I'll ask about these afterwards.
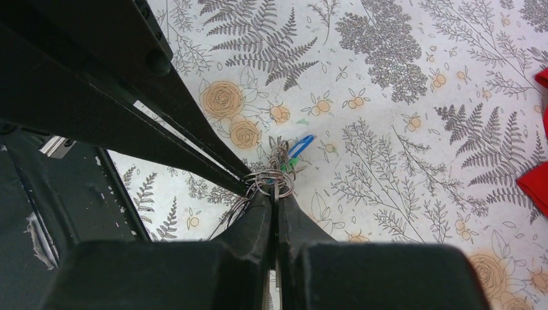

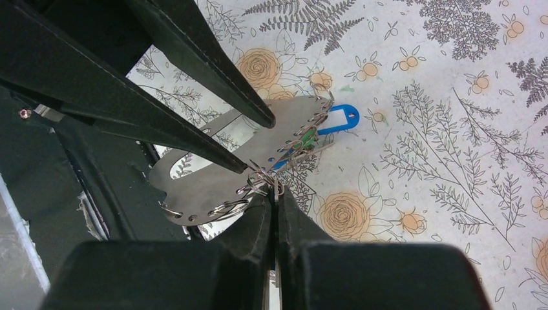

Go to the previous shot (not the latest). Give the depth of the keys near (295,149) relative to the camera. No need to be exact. about 0.26 metres
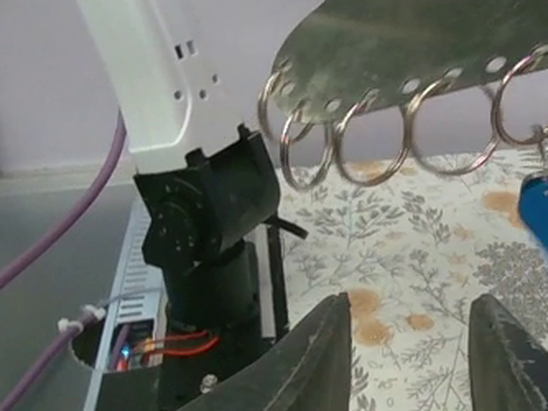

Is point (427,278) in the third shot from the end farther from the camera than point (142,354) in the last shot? nope
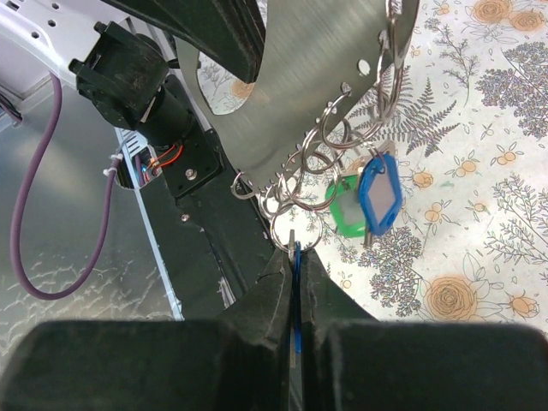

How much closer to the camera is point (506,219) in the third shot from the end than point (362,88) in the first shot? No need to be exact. 0.06 metres
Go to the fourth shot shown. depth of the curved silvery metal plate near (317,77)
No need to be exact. about 0.11 metres
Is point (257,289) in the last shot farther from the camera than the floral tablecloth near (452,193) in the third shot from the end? nope
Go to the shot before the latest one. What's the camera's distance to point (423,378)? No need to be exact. about 0.49 metres
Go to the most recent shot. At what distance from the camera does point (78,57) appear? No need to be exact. about 0.36 metres
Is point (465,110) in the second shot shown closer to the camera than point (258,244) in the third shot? yep
